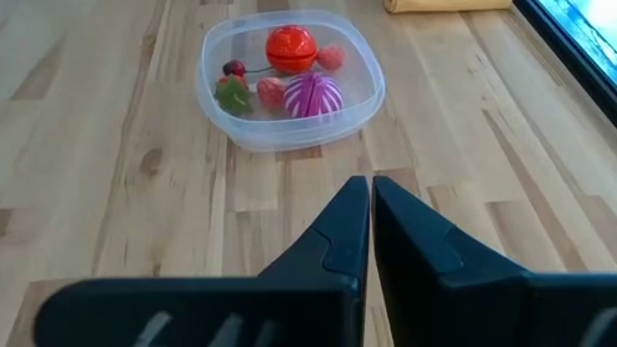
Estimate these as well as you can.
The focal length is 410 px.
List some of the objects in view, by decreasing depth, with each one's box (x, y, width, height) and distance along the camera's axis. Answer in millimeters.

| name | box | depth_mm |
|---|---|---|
| clear plastic container | [196, 10, 189, 142] | 446 |
| pink toy raspberry | [316, 45, 29, 26] | 444 |
| dark red toy cherry | [222, 60, 24, 17] | 423 |
| red toy tomato | [266, 25, 51, 49] | 419 |
| pink toy raspberry | [257, 77, 29, 33] | 397 |
| red toy strawberry | [215, 75, 37, 41] | 397 |
| purple striped toy onion | [284, 72, 59, 45] | 380 |

